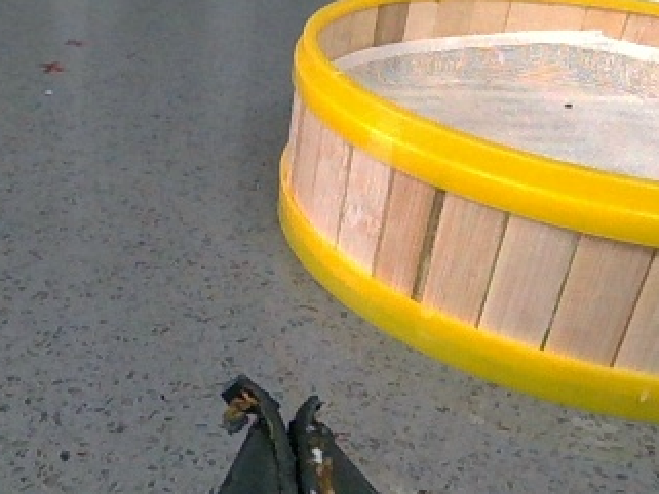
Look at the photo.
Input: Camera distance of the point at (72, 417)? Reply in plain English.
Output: Roughly 20.2 cm from the viewpoint.
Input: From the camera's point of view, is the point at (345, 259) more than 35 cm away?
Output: No.
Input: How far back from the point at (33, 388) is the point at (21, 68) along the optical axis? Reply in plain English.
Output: About 22.4 cm.
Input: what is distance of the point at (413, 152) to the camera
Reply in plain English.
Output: Approximately 22.7 cm.
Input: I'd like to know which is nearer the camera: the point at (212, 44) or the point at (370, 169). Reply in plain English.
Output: Looks like the point at (370, 169).
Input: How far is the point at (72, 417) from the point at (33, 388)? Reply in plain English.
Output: I'd say 1.6 cm.
